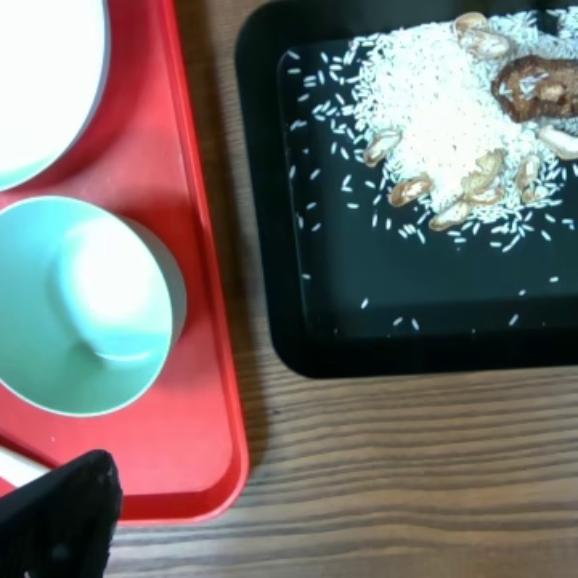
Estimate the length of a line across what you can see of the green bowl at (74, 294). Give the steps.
Physical size ≈ 11.4 cm
Edges: (22, 399), (111, 213)
Size in pixels = √((111 - 22)² + (399 - 213)²) = 206 px
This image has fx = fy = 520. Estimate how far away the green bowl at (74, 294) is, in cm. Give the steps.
Distance from the camera = focal length · physical size / size in pixels = 520 · 11.4 / 206 = 28.8 cm
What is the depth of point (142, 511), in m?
0.336
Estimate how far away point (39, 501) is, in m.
0.073
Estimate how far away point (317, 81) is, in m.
0.280
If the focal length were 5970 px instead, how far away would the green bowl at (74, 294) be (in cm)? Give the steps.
Distance from the camera = focal length · physical size / size in pixels = 5970 · 11.4 / 206 = 330.4 cm
